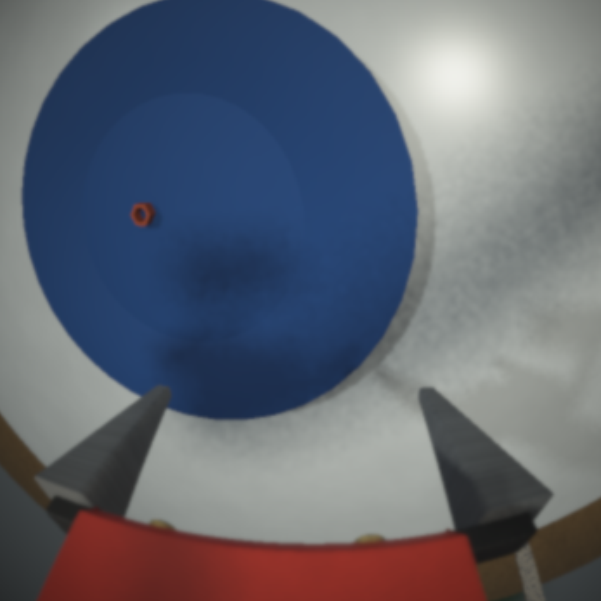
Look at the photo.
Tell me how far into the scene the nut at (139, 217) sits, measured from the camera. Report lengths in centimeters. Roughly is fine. About 18 centimeters from the camera.
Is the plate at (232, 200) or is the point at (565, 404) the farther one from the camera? The point at (565, 404) is more distant.
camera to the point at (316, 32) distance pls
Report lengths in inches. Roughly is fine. 5 inches or so.
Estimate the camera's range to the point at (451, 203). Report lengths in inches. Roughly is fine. Estimated at 6 inches.
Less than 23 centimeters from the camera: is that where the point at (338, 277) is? Yes
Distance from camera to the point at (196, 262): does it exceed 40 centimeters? No
